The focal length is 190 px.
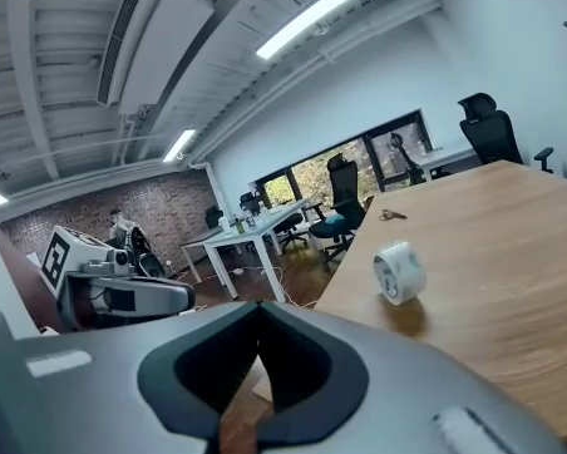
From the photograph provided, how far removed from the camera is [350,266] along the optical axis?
514 millimetres

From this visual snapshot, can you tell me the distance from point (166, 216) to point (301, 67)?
12.586ft

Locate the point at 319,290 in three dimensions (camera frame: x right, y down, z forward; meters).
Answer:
(0.339, 0.594, 1.757)

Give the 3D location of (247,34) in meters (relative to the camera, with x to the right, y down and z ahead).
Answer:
(-0.366, -2.332, 1.610)

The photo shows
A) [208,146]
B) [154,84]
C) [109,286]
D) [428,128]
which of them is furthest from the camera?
[208,146]

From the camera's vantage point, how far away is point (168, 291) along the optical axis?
14.6 centimetres

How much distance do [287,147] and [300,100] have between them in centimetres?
86.3

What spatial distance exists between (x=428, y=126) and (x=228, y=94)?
323.1 centimetres

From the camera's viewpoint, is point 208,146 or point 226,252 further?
point 226,252

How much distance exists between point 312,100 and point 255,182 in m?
2.06

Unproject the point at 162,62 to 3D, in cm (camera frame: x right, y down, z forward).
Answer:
(-114.1, -159.7, 121.1)

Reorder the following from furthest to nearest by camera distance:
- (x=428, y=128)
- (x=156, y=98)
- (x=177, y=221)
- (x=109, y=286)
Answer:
(x=177, y=221) → (x=428, y=128) → (x=156, y=98) → (x=109, y=286)

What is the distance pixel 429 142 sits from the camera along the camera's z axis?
2305 mm

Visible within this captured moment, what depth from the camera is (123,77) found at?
1.17m

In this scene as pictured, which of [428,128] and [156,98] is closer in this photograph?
[156,98]

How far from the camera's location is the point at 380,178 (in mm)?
2929

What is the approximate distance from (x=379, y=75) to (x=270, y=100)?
1.68 metres

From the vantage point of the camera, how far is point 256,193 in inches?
163.63

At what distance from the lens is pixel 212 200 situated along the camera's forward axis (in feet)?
15.16

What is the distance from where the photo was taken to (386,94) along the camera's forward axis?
7.249 ft

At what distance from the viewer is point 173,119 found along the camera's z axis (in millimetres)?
2702

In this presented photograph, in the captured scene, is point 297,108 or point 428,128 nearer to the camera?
point 428,128

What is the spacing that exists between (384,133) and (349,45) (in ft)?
4.62
